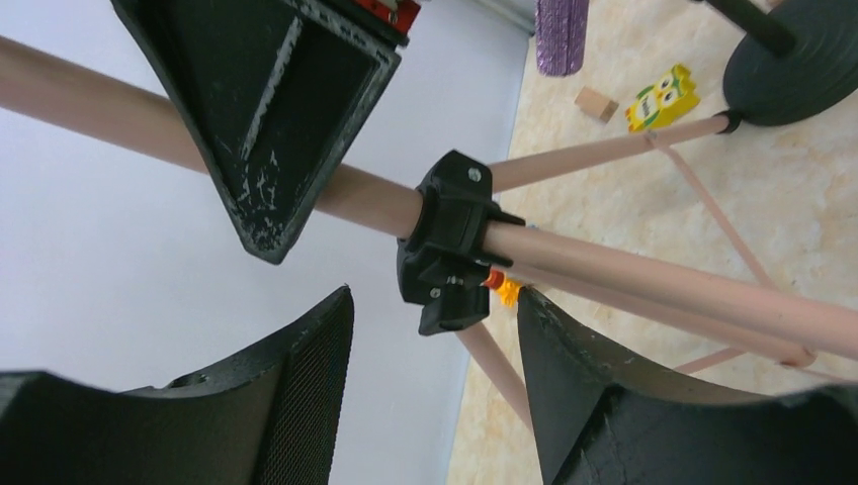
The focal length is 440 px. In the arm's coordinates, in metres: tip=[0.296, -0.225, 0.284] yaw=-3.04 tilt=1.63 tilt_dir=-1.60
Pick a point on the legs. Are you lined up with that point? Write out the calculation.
Legs: at (608, 152)
Spot straight below the gripper: (449, 303)
Error right in the image ≈ 0.034 m
Error up in the image ≈ 0.111 m
Image right, in the arm's axes = (cos(yaw), sin(yaw)) = (cos(-3.04), sin(-3.04)) = (-0.995, -0.101)
Image up, in the arm's axes = (-sin(yaw), cos(yaw)) = (0.101, -0.995)
Move = error right × image right + error up × image up = 0.034 × (-0.995, -0.101) + 0.111 × (0.101, -0.995) = (-0.023, -0.114) m
Target = tip + move = (0.296, -0.225) + (-0.023, -0.114) = (0.273, -0.339) m
Distance to move = √((-0.023)² + (-0.114)²) = 0.116 m
Lined up (within 0.02 m)? 0.116 ≥ 0.02, so no
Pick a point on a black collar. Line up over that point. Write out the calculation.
Black collar: at (450, 237)
Spot straight below the gripper: (449, 303)
Error right in the image ≈ 0.021 m
Error up in the image ≈ 0.007 m
Image right, in the arm's axes = (cos(yaw), sin(yaw)) = (cos(-3.04), sin(-3.04)) = (-0.995, -0.101)
Image up, in the arm's axes = (-sin(yaw), cos(yaw)) = (0.101, -0.995)
Move = error right × image right + error up × image up = 0.021 × (-0.995, -0.101) + 0.007 × (0.101, -0.995) = (-0.020, -0.009) m
Target = tip + move = (0.296, -0.225) + (-0.020, -0.009) = (0.276, -0.234) m
Distance to move = √((-0.020)² + (-0.009)²) = 0.022 m
Lined up before the move (within 0.02 m)? 0.022 ≥ 0.02, so no
